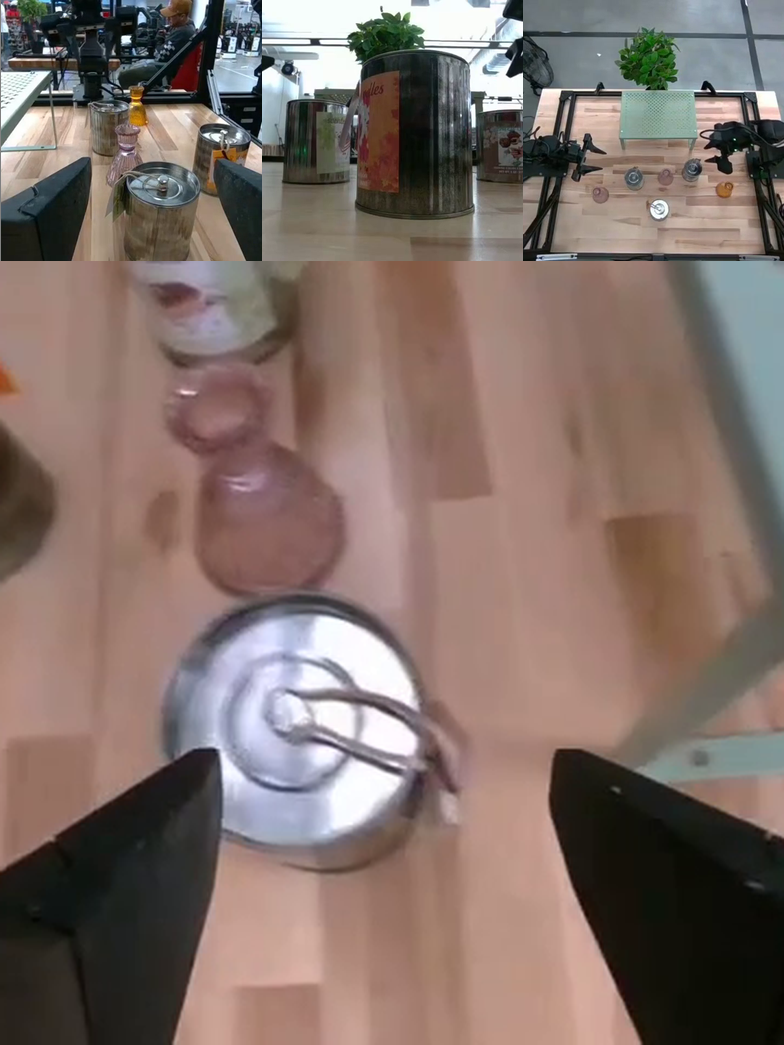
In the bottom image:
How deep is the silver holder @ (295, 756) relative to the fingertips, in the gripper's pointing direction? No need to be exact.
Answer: 0.08 metres
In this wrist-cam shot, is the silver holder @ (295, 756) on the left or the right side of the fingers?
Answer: Left
